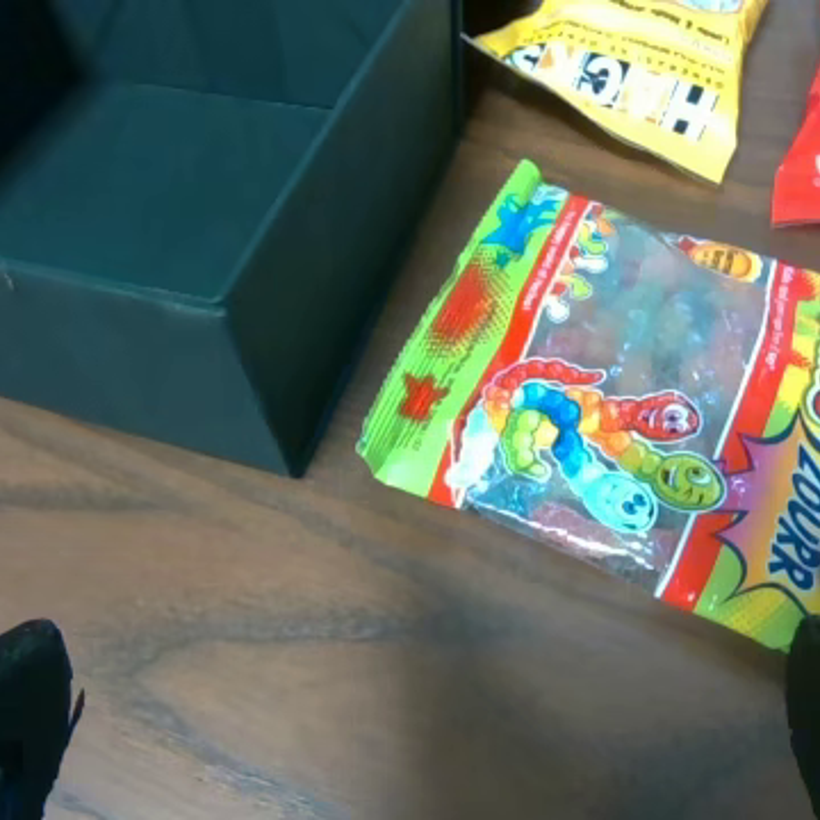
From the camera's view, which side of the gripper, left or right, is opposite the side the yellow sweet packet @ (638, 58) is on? left
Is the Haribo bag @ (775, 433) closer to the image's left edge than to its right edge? no
